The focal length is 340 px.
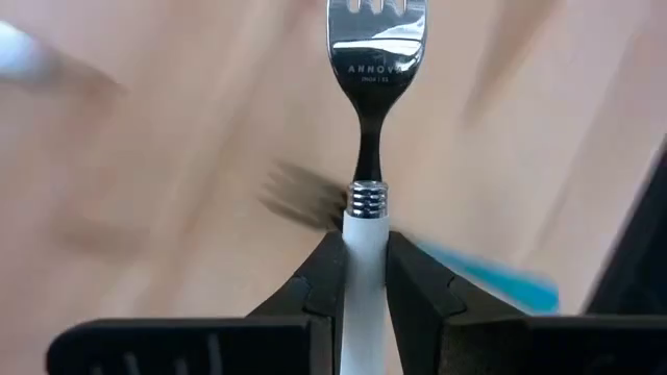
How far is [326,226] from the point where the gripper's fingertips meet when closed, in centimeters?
5.3

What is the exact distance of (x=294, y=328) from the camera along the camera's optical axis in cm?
3.4

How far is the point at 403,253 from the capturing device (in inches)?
3.44

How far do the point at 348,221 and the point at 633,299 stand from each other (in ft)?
0.706

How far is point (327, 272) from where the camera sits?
75 millimetres

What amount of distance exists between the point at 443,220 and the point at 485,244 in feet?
0.094

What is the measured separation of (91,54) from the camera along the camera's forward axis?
0.440 feet

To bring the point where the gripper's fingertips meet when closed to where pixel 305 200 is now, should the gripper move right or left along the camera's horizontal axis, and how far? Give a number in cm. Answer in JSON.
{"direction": "left", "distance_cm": 2.4}

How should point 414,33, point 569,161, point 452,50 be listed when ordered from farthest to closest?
1. point 569,161
2. point 452,50
3. point 414,33

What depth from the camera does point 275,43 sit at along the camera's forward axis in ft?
0.485

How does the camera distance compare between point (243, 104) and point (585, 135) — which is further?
point (585, 135)

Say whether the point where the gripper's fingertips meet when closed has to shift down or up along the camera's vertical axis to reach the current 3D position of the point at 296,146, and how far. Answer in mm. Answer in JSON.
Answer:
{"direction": "up", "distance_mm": 40}

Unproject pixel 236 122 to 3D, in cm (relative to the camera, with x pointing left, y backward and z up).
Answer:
(4.4, -14.8, 3.0)

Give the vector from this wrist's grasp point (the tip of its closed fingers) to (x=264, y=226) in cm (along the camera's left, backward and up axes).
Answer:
(4.3, -4.6, 0.3)

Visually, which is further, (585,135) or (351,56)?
(585,135)

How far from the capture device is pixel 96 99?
0.136 metres

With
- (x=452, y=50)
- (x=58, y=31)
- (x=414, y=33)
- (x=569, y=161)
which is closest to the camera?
(x=414, y=33)

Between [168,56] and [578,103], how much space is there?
206 millimetres

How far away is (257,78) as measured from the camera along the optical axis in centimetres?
14.8

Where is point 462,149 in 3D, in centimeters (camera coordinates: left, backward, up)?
(-6.4, -17.1, 2.1)

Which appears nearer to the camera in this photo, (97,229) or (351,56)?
(351,56)

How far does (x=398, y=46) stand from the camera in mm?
85

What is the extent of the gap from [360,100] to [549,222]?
0.154 meters

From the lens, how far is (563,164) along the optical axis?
18.4 cm

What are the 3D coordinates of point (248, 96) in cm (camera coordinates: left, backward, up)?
(3.8, -14.8, 4.2)

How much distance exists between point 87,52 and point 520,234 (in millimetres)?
221
